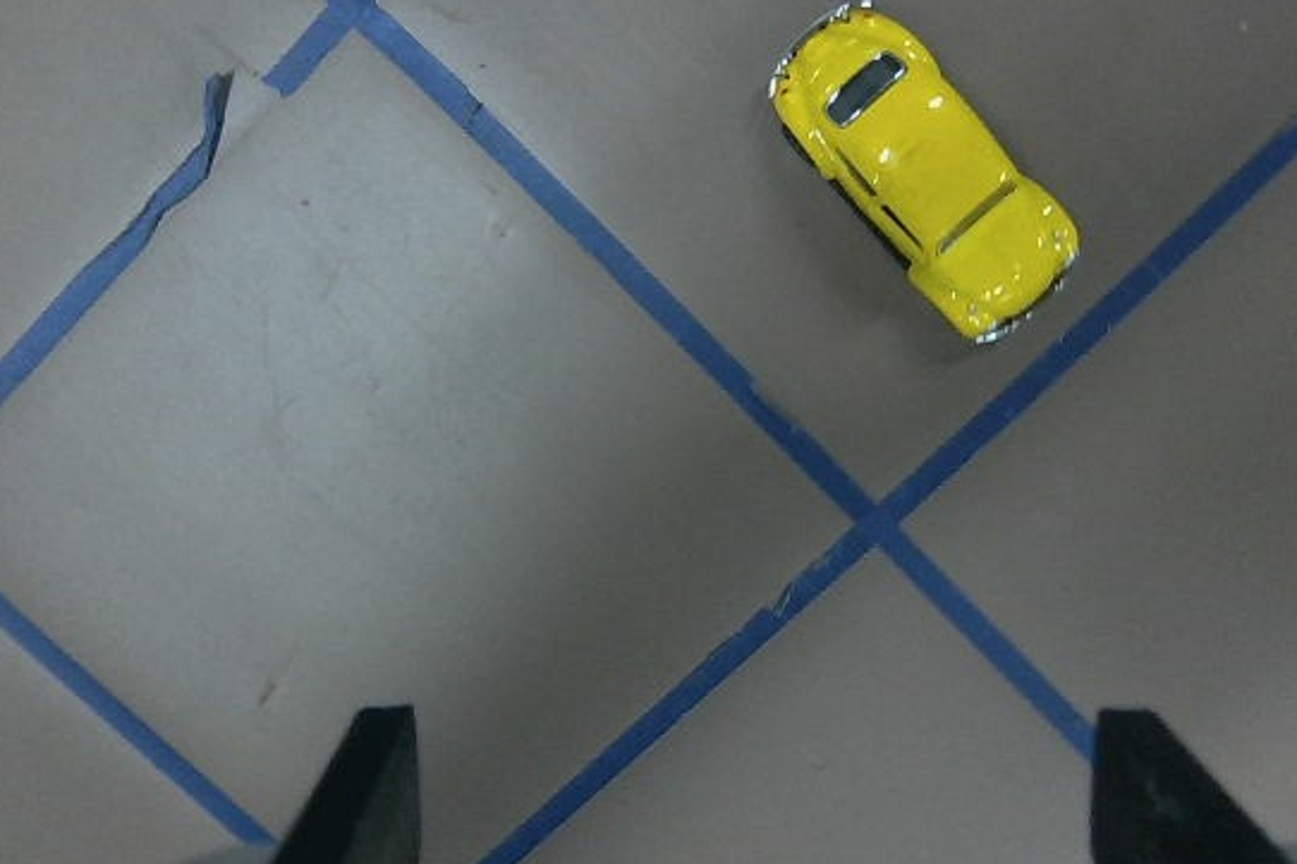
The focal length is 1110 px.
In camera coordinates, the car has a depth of 0.333 m.
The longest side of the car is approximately 0.110 m.
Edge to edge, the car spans 0.043 m.
